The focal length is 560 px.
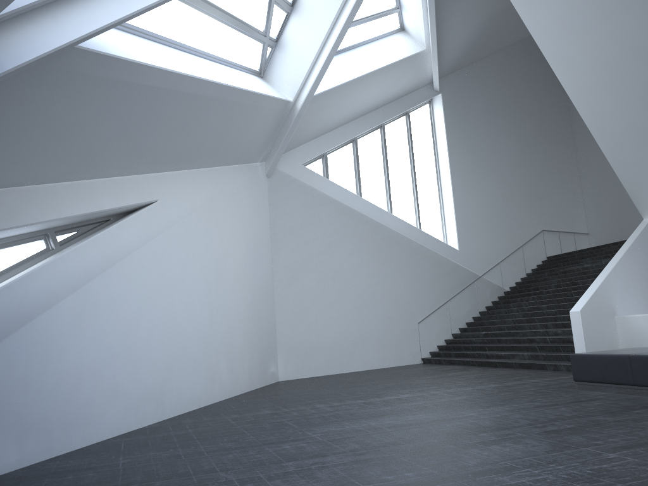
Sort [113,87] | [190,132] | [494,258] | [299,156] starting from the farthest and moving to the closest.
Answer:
1. [494,258]
2. [299,156]
3. [190,132]
4. [113,87]

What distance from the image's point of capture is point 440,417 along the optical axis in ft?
23.7

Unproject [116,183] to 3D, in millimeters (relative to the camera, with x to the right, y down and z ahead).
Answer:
(-3235, -921, 8734)

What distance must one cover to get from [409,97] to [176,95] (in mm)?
12452

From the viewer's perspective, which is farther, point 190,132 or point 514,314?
point 514,314

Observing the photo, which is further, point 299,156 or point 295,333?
point 299,156

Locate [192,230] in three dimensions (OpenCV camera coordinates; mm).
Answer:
(-2497, -247, 10670)

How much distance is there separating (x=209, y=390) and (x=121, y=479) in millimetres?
5575

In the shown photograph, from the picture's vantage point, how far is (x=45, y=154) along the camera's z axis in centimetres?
687

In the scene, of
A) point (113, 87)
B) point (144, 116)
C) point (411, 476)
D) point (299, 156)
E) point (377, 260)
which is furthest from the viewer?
point (377, 260)

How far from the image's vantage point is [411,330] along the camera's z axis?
17839 mm

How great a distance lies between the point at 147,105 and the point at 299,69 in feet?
20.3

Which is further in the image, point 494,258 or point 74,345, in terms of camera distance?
point 494,258

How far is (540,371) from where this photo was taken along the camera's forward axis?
12.3 meters

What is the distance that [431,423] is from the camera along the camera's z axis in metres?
6.87

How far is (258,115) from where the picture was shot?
12588 millimetres

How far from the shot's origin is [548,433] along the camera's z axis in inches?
229

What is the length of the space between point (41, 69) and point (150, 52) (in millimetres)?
2616

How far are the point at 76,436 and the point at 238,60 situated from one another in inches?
340

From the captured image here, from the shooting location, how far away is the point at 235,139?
1233 centimetres

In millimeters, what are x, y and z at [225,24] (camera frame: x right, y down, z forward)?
(-1896, -4213, 10813)

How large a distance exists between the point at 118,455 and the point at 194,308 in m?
4.28

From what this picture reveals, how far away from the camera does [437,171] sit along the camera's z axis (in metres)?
20.7
